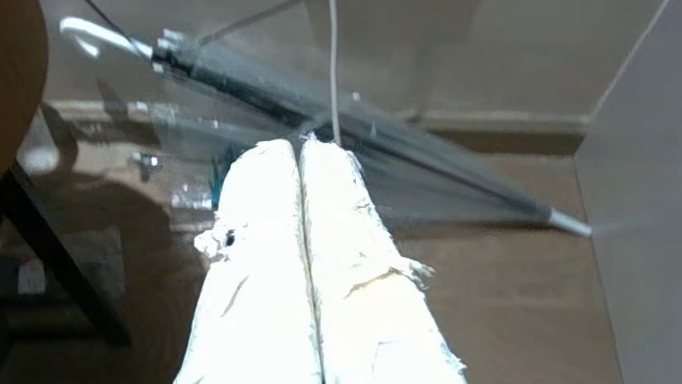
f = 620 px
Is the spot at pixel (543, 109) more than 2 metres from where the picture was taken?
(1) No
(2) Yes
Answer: (1)
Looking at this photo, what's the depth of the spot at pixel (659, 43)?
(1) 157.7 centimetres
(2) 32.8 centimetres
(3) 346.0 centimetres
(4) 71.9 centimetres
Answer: (4)
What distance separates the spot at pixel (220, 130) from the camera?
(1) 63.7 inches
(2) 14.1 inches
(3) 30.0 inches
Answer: (3)
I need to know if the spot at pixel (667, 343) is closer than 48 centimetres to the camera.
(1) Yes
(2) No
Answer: (2)
